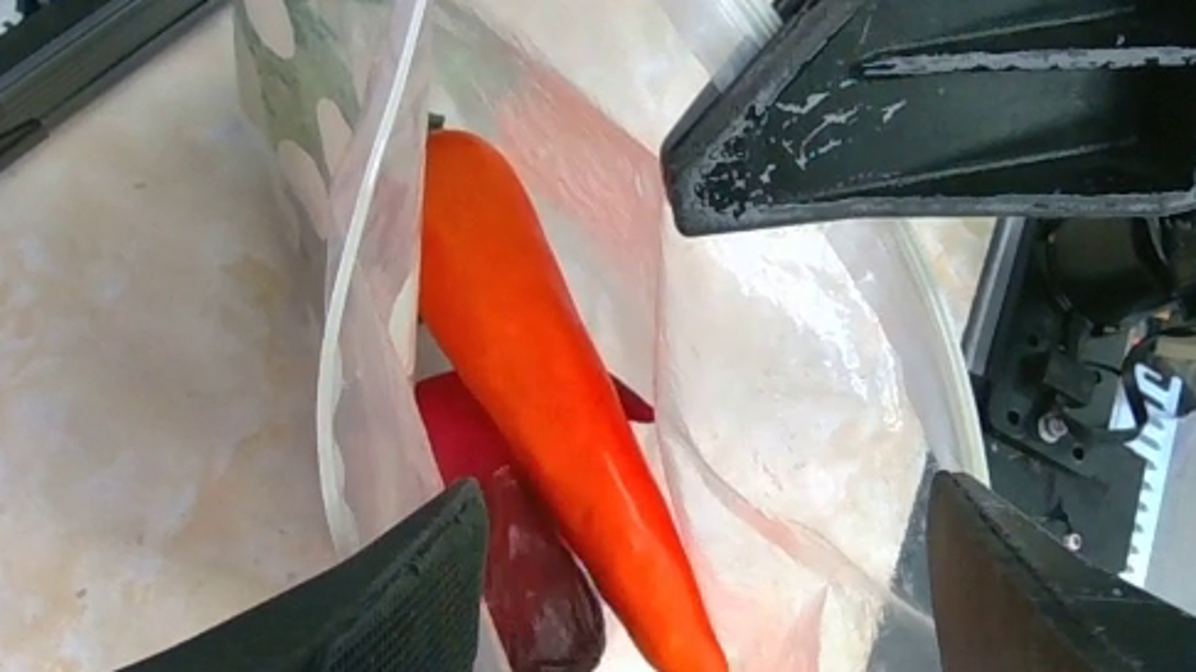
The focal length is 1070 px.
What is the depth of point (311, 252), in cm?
36.9
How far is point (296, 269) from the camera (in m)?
0.370
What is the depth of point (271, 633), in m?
0.090
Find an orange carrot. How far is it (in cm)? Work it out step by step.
Location: (498, 301)
Endpoints: (509, 441), (617, 392)
Apparent size = √((617 - 509)² + (441 - 392)²) = 119 px
True size ≈ 3.2 cm
Depth = focal length × true size / apparent size = 1070 × 3.2 / 119 = 28.8 cm
